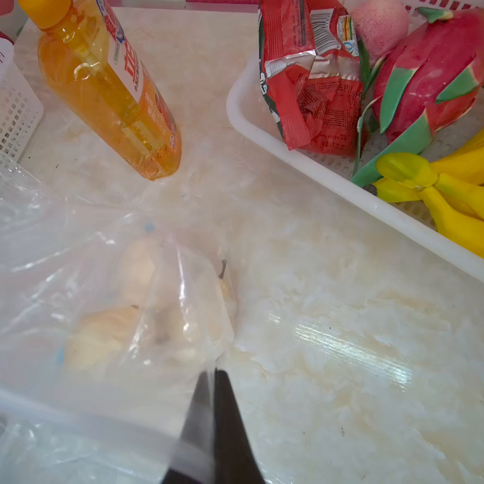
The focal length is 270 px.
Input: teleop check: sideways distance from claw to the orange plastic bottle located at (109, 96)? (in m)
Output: Something like 0.098 m left.
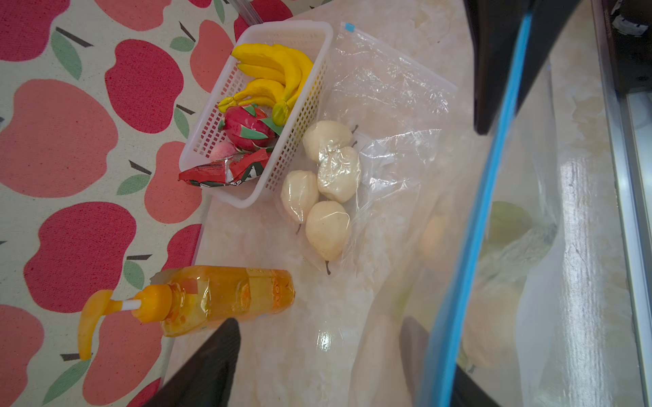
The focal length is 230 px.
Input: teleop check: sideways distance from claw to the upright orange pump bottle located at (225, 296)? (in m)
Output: Something like 0.121 m left.
